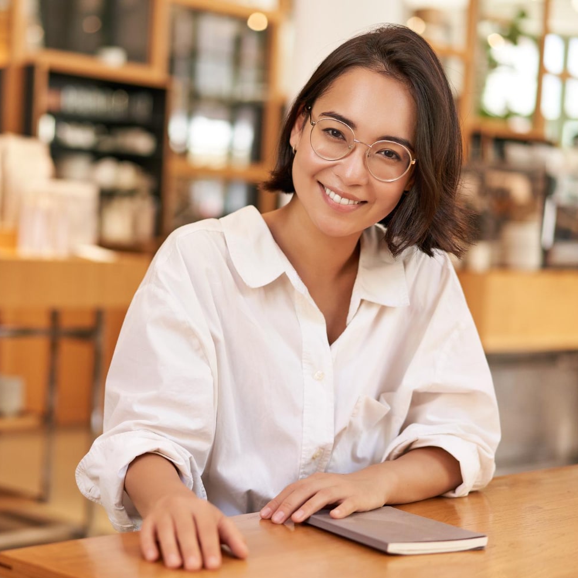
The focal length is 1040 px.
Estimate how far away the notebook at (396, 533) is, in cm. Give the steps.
Endpoints: (307, 519), (486, 544)
True size ≈ 19.4 cm
Apparent size = √((486 - 307)² + (544 - 519)²) = 181 px
Distance = focal length · true size / apparent size = 1040 · 19.4 / 181 = 111.5 cm
